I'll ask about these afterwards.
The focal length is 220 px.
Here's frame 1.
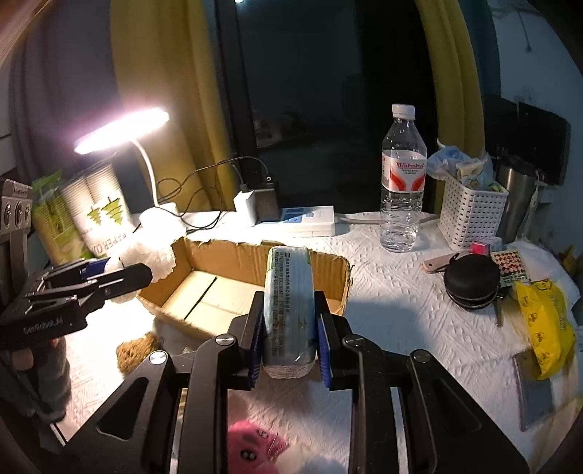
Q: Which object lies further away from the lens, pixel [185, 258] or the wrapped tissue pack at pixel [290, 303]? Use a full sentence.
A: Between pixel [185, 258] and the wrapped tissue pack at pixel [290, 303], the one lying at greater depth is pixel [185, 258].
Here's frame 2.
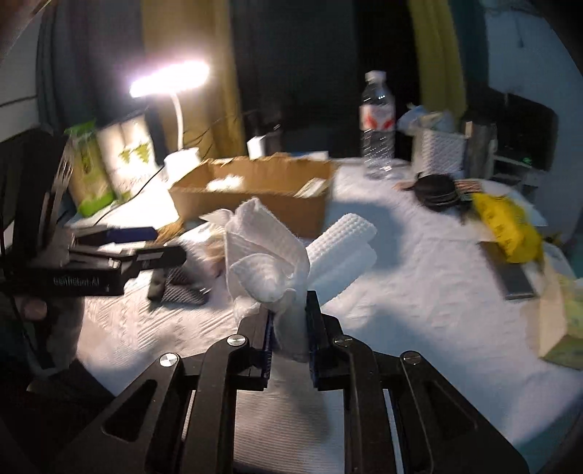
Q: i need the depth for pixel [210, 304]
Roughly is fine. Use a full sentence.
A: As far as I can tell, pixel [210, 304] is 221 mm from the camera.
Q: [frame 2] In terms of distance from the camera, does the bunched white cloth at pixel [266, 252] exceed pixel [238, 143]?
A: nope
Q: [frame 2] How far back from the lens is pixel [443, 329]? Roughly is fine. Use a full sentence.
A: The camera sees pixel [443, 329] at a depth of 161 mm.
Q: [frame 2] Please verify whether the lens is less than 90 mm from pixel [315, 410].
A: nope
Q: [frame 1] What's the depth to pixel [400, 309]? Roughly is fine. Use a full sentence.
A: In camera coordinates, pixel [400, 309] has a depth of 245 mm.
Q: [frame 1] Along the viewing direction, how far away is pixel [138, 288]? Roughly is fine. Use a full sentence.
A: The distance between the camera and pixel [138, 288] comes out to 134 mm.
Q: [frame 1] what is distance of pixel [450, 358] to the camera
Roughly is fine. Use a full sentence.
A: The camera is separated from pixel [450, 358] by 170 mm.
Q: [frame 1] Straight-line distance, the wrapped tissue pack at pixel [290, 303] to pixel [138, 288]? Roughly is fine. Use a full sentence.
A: The wrapped tissue pack at pixel [290, 303] and pixel [138, 288] sit about 115 mm from each other.
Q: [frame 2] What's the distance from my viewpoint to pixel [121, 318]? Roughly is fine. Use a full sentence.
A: Relative to the camera, pixel [121, 318] sits at a depth of 203 mm.
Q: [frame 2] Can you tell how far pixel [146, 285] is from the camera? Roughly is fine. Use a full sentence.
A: The photo places pixel [146, 285] at a depth of 247 mm.
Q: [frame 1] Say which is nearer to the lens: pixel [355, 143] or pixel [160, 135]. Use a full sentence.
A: Of pixel [355, 143] and pixel [160, 135], the lower depth value goes to pixel [160, 135].
